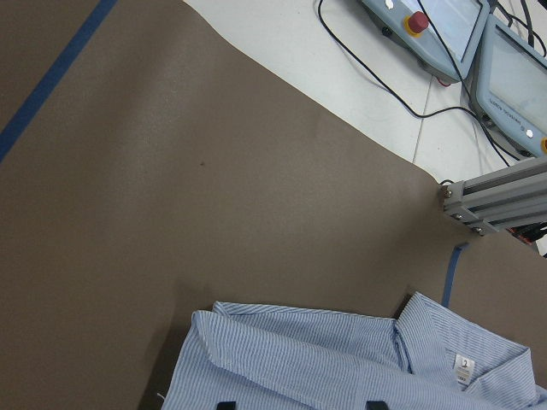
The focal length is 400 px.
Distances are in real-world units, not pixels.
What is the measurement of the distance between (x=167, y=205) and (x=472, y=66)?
0.62 m

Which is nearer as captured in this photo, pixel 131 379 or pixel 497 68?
pixel 131 379

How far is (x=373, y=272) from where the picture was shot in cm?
36.9

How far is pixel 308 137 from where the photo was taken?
1.215ft

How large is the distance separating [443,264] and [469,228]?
0.199 ft

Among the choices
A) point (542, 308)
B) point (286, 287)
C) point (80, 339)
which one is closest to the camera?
point (80, 339)

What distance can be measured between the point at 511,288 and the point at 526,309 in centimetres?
3.4

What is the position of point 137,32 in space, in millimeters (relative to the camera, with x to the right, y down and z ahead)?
(-109, -139, 315)

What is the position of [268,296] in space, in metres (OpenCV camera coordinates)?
(-0.004, 0.071, 0.316)

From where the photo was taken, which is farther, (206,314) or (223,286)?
(223,286)

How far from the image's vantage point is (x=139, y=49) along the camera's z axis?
0.31 m

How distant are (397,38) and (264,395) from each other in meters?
0.55

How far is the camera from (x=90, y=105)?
0.938ft

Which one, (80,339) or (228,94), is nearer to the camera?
(80,339)

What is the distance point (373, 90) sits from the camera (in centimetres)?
57.9

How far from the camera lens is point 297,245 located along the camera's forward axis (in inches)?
13.34

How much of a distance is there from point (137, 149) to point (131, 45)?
0.09 meters

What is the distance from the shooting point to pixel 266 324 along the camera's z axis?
0.31 meters

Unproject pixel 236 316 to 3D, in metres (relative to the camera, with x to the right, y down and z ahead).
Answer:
(-0.028, 0.082, 0.297)

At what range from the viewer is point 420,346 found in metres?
0.36

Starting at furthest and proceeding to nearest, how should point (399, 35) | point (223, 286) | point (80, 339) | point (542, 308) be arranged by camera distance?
point (399, 35) → point (542, 308) → point (223, 286) → point (80, 339)

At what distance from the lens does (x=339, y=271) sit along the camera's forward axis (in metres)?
0.35

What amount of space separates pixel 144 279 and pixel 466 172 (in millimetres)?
544
